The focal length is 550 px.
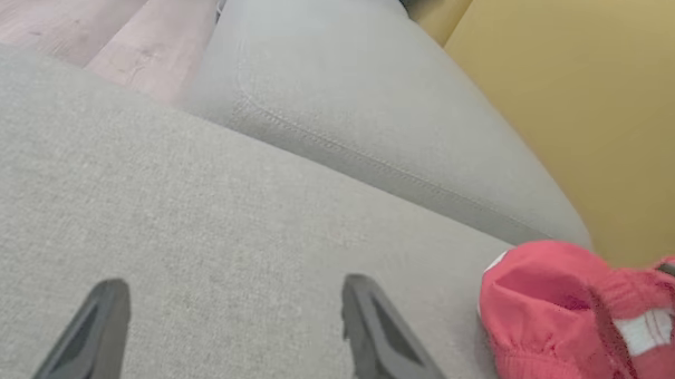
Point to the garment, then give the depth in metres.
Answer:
[567,324], 0.299 metres

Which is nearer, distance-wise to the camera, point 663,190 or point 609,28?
point 663,190

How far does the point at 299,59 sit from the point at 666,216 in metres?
0.518

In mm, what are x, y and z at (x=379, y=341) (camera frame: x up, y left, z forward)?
(-24, -7, 87)

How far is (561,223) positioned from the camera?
0.778 m

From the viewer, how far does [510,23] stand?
4.603 ft

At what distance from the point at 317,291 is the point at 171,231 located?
86 mm

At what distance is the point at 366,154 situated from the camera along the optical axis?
658 mm

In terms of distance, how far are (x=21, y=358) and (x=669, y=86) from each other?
3.070ft

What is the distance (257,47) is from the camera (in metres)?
0.764

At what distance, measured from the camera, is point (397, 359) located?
83 millimetres

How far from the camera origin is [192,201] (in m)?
0.315

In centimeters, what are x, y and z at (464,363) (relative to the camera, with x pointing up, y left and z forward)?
(-9.6, -6.8, 30.6)

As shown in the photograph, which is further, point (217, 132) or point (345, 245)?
point (217, 132)

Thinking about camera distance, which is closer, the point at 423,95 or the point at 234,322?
the point at 234,322

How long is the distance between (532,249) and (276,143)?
1.158ft

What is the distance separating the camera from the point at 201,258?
0.275 meters

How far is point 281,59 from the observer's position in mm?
735
